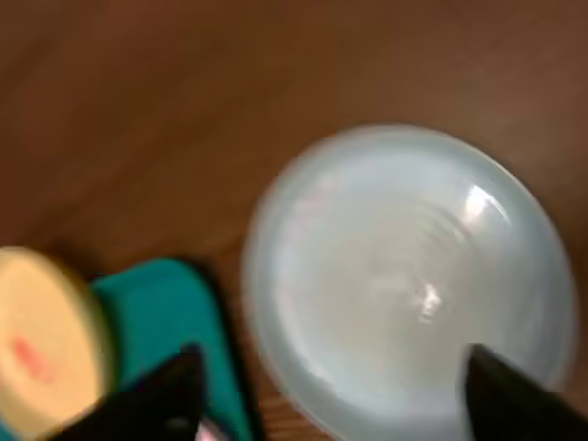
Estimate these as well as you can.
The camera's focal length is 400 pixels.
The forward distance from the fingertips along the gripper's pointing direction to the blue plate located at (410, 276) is 13.4 centimeters.
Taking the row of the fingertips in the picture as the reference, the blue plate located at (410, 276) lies above it.
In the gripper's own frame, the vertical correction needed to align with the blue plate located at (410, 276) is 6.1 centimeters down.
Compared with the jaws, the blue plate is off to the right.
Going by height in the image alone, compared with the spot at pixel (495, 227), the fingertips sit lower.
